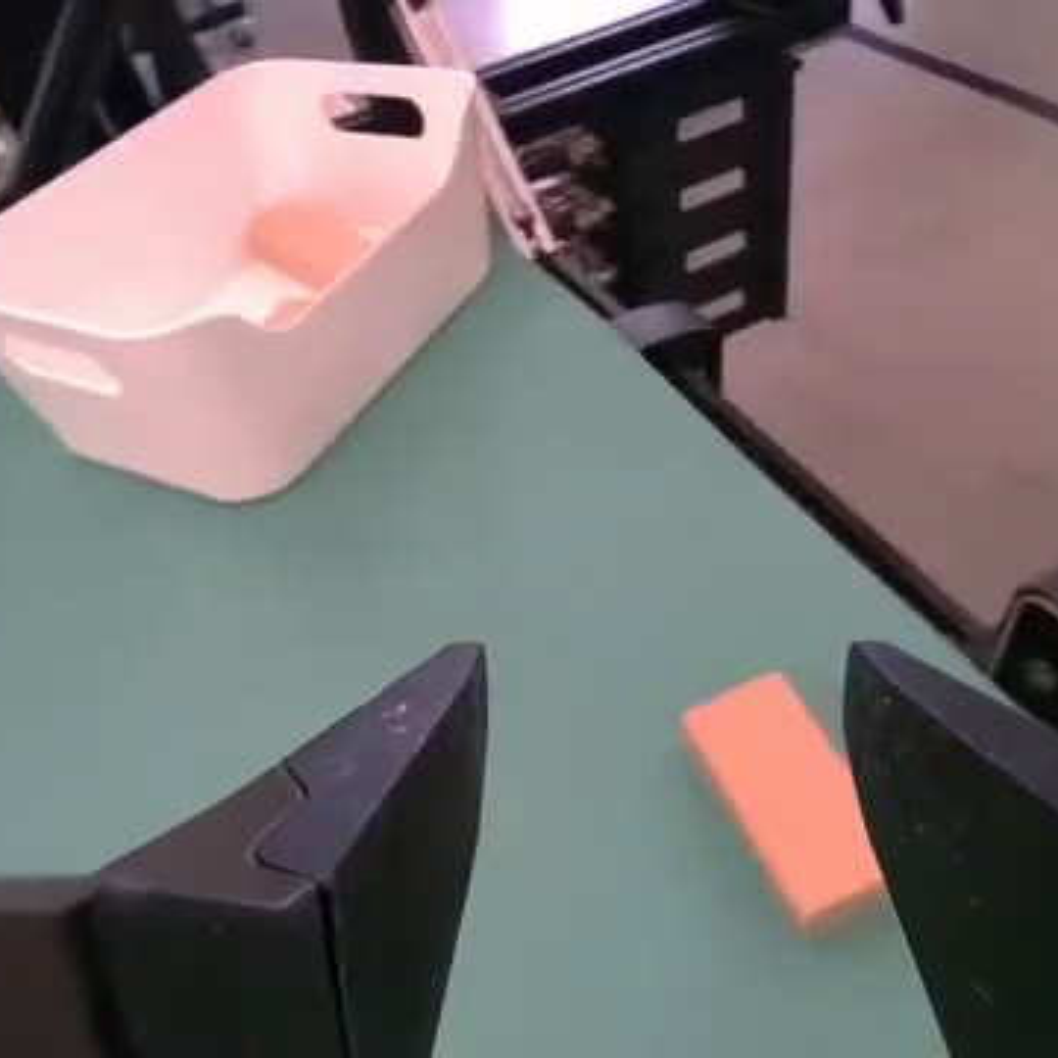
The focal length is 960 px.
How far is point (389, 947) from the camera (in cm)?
7.1
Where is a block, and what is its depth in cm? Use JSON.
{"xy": [786, 794], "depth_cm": 23.1}
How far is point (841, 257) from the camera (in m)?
2.035
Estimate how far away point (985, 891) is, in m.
0.077
